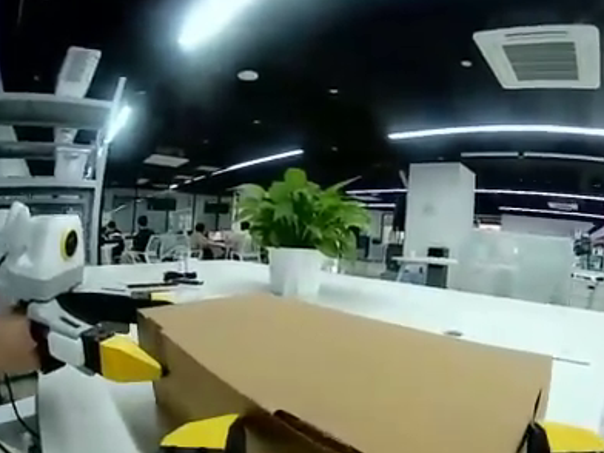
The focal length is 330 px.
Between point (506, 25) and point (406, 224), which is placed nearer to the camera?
point (506, 25)

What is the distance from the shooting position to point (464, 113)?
3.331 meters

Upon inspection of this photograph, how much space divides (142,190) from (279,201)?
5.690m

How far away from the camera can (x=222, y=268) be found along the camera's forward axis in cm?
143.7

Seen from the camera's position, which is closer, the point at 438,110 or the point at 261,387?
the point at 261,387

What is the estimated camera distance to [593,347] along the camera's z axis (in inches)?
14.78

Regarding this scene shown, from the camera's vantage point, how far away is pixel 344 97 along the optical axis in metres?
3.562

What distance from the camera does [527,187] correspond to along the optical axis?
4460 millimetres

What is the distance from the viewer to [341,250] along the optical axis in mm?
843

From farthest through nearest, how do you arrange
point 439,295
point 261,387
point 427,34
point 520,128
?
point 520,128 → point 427,34 → point 439,295 → point 261,387

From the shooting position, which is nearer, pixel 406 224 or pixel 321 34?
pixel 321 34

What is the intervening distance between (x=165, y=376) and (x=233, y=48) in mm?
3153

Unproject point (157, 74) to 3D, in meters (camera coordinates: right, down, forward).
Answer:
(-1.668, -1.708, 3.078)

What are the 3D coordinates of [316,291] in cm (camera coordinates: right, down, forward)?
(4.0, 18.2, 89.4)

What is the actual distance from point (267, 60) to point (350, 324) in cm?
324.0

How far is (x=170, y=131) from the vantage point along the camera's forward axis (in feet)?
15.367

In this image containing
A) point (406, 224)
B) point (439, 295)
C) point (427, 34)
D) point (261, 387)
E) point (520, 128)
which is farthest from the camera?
point (406, 224)

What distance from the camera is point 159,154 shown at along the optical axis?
5.394 metres

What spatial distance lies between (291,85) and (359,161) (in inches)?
88.79

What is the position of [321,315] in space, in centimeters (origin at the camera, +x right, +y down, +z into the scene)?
(1.4, 6.9, 24.8)

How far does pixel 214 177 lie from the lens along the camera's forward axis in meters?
5.768

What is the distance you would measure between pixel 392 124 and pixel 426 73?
4.377ft

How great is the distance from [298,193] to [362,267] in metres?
4.772
